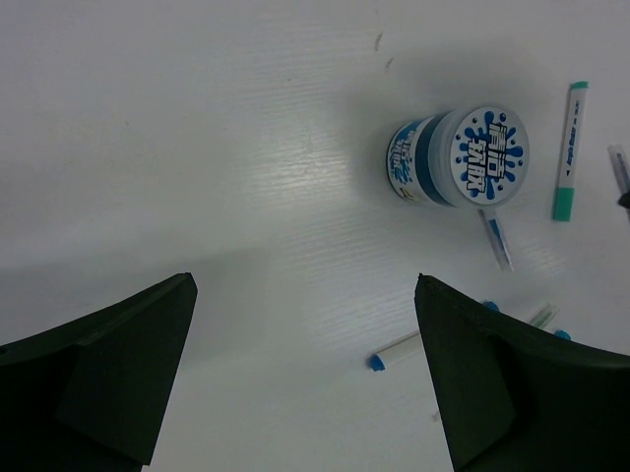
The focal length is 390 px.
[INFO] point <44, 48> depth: 20.8 centimeters
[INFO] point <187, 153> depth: 23.8 centimeters
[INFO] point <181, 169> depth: 23.8 centimeters
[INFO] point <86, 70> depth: 21.5 centimeters
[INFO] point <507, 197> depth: 24.1 centimeters
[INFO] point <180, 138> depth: 23.6 centimeters
